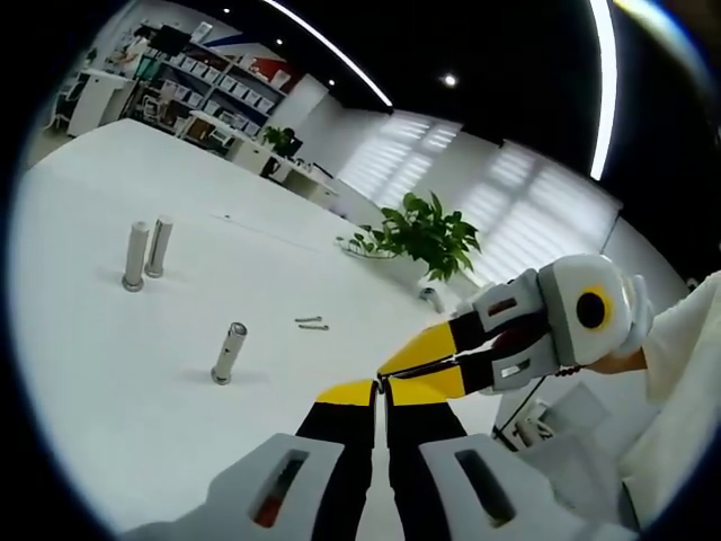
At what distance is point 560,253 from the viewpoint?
1.877 meters

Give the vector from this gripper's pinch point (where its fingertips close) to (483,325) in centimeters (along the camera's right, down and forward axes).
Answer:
(6.3, -2.7, 1.9)

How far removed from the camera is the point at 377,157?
376.4 cm

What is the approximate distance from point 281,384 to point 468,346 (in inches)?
6.79

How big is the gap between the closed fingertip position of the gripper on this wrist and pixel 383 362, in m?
0.254

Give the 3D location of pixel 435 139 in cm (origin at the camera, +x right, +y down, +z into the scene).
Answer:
(89.8, -206.6, 314.3)

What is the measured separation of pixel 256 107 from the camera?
139.56 inches

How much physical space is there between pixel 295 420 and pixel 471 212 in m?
2.809

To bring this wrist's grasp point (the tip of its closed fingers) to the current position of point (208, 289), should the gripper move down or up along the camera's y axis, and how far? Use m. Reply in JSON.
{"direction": "up", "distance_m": 0.042}

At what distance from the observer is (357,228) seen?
4.729 ft

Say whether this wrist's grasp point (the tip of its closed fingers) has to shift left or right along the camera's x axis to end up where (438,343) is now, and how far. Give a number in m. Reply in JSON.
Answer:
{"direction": "right", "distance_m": 0.032}

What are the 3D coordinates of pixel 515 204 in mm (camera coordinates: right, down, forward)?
(1557, -785, 2267)

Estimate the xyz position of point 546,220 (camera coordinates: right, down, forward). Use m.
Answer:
(1.812, -0.576, 2.016)

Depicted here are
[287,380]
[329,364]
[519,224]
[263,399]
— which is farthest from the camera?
[519,224]

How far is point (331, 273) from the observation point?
0.536 m

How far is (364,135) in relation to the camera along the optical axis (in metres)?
4.183

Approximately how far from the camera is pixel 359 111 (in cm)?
459.3

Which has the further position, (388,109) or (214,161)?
(388,109)

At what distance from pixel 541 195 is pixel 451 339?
281.4cm

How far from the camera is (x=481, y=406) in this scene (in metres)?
0.424

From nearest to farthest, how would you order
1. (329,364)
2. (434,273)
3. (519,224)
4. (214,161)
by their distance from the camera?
1. (329,364)
2. (214,161)
3. (434,273)
4. (519,224)

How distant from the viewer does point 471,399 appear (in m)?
0.426

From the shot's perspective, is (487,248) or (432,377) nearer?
(432,377)

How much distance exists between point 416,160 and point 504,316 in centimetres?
360.9

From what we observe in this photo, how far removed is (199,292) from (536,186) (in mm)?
2971

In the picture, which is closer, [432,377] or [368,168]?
[432,377]

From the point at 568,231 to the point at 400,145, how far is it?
2.863m
